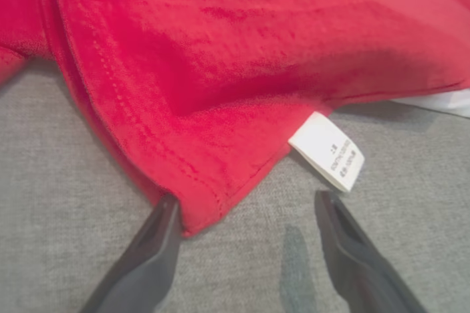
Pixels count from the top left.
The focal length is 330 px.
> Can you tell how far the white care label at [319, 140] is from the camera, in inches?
5.4
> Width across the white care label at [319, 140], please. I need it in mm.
31
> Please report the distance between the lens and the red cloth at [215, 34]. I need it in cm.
11.6
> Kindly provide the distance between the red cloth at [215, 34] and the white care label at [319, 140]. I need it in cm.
5.8
